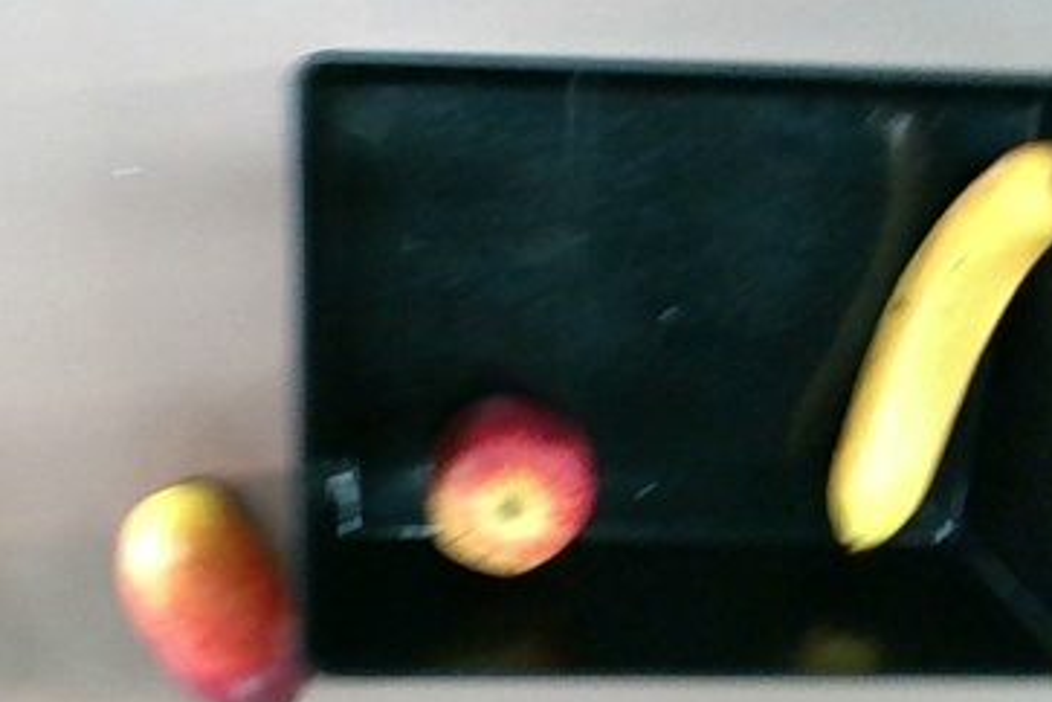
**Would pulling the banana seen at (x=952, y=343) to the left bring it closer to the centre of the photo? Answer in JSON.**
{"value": "yes"}

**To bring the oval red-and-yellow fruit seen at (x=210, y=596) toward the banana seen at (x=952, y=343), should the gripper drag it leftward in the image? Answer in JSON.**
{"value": "no"}

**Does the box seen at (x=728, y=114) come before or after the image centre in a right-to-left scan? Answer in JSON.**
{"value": "before"}

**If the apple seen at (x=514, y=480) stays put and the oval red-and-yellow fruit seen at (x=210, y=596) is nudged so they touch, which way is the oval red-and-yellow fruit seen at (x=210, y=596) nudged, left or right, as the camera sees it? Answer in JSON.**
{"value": "right"}

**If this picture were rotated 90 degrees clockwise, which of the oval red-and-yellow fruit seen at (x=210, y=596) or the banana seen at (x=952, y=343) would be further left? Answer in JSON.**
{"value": "the oval red-and-yellow fruit"}

